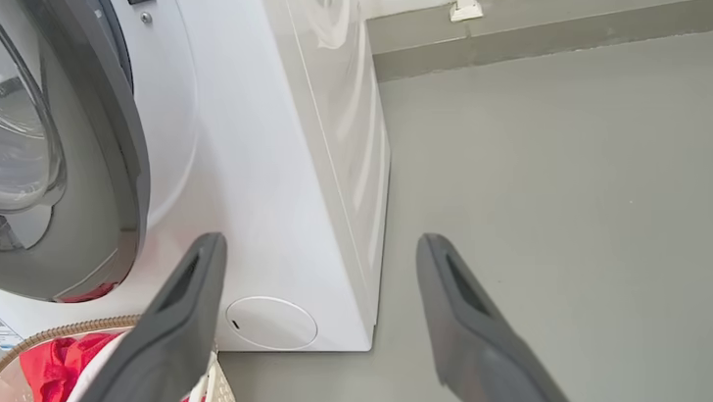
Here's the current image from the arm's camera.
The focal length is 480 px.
Operator: What's the range from the camera to pixel column 579, row 56? No need to be exact. Spell it out.
Robot: One thousand ten millimetres
Operator: If you measured straight from pixel column 404, row 2 to pixel column 329, row 254 with a ruler, what would you get? No need to be exact. Spell it out.
Robot: Eight hundred eighty-five millimetres
Operator: distance from camera to pixel column 259, row 174? No need to be exact. Spell it out.
Robot: Four hundred twenty-two millimetres
Operator: What's the depth to pixel column 329, row 254? No need to be exact. Spell it out.
Robot: Four hundred eighty-three millimetres
Operator: Please determine whether pixel column 404, row 2 is closer to the camera than pixel column 706, row 183. Answer yes or no.
Robot: No
Operator: Depth-wise, pixel column 588, row 355 or pixel column 371, row 24: which comes first?
Robot: Pixel column 588, row 355
Operator: Measure how far pixel column 371, row 24 and pixel column 588, row 355 are from each other. No need to be exact. Spell it out.
Robot: Nine hundred nine millimetres
